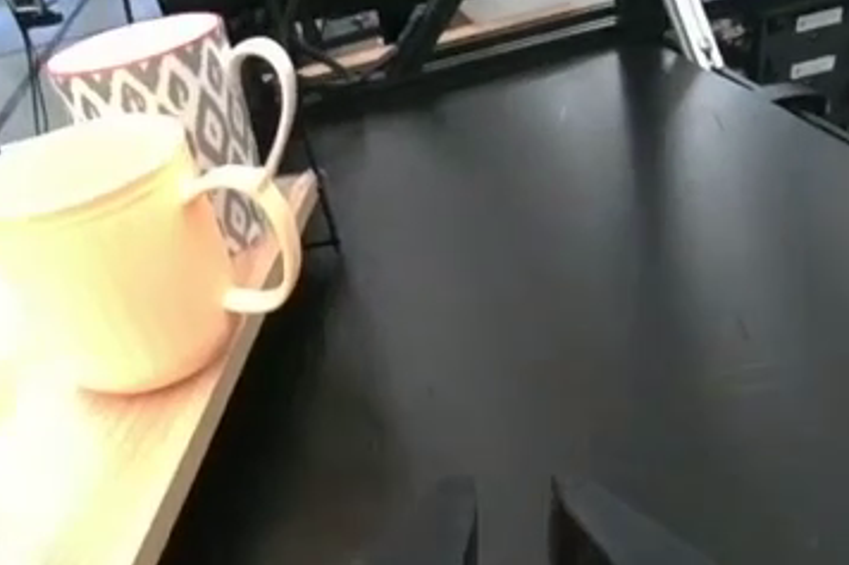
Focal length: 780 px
- The yellow mug within 0.4 meters of the fingers' ends?
- yep
- The handle at pixel (249, 179) within 0.16 meters of the fingers' ends?
- nope
